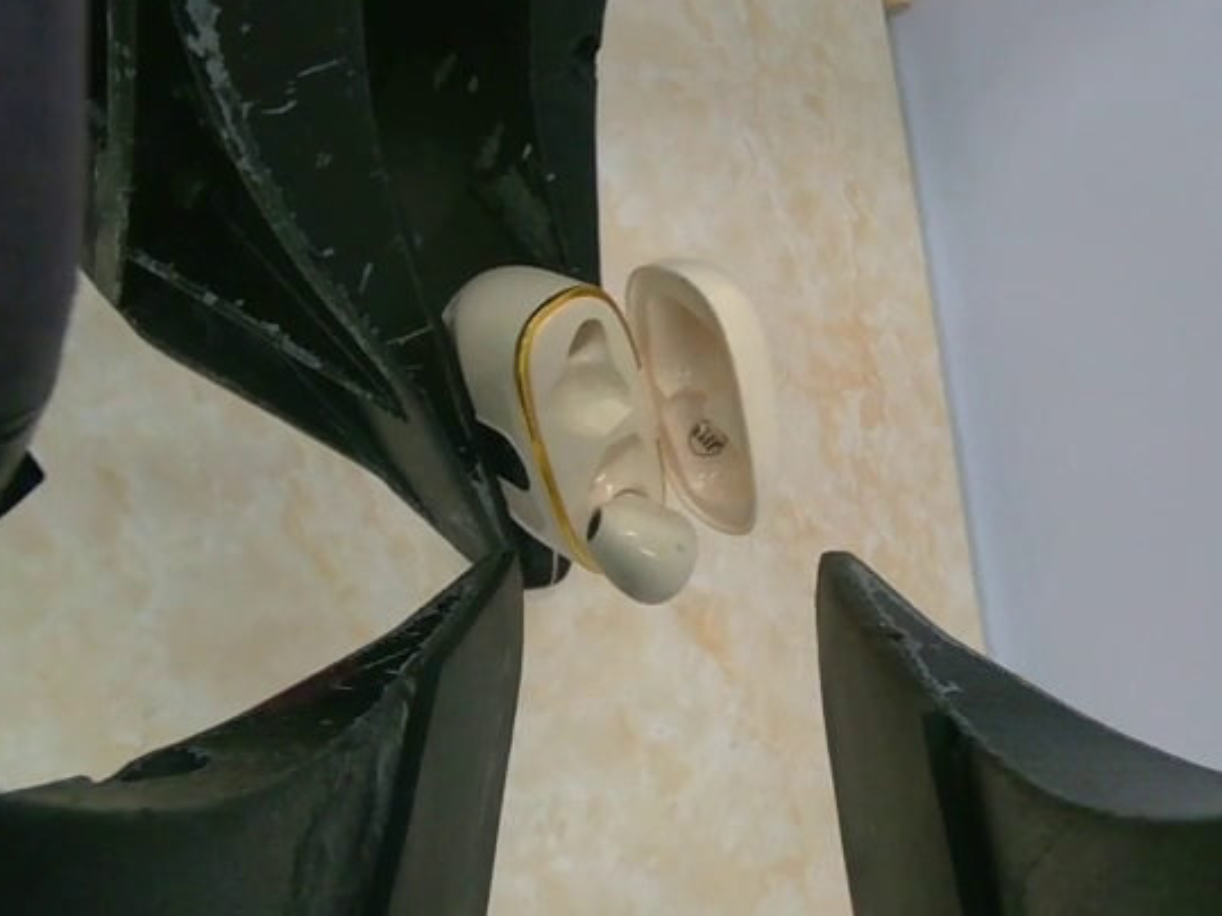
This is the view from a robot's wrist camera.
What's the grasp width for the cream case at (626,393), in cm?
4.2 cm
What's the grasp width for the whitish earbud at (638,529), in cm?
1.8 cm
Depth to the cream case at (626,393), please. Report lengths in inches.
6.2 in
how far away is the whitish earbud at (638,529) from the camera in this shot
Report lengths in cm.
15.8 cm
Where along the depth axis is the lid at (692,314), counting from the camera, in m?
0.151 m
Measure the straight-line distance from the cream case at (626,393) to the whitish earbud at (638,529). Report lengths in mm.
22 mm
